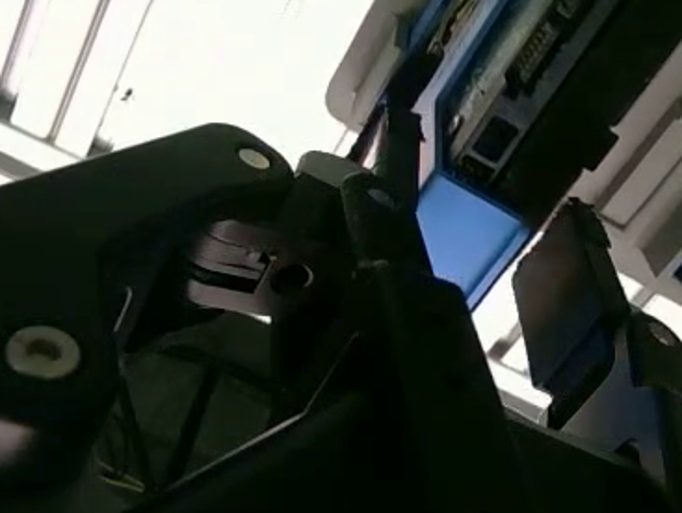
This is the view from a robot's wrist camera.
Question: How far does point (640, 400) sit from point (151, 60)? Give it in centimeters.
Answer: around 24.8 cm

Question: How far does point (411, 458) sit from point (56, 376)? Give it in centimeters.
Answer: around 3.3 cm

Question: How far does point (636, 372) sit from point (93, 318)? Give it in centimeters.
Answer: around 7.4 cm

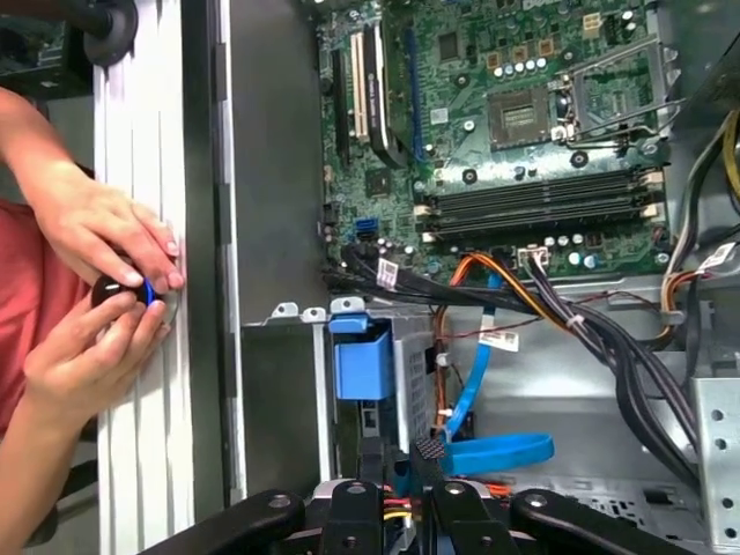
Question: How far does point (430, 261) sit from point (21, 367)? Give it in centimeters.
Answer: around 56.0 cm

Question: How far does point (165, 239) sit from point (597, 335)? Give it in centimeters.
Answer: around 38.8 cm

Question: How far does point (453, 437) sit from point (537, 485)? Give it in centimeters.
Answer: around 8.6 cm

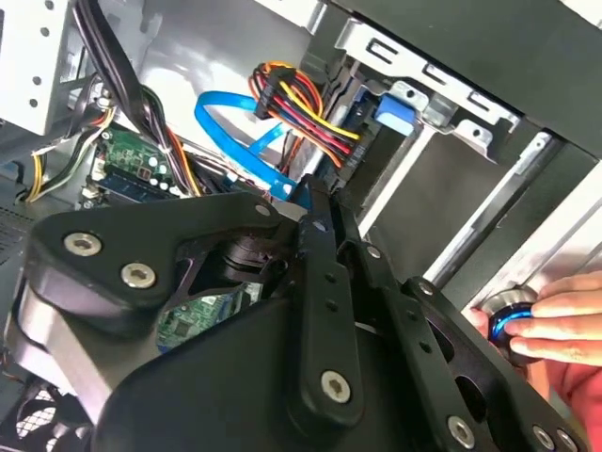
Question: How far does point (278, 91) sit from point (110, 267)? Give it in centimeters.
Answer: around 12.4 cm

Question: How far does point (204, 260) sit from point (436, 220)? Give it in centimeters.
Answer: around 17.3 cm

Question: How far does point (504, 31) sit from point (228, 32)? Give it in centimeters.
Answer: around 21.8 cm

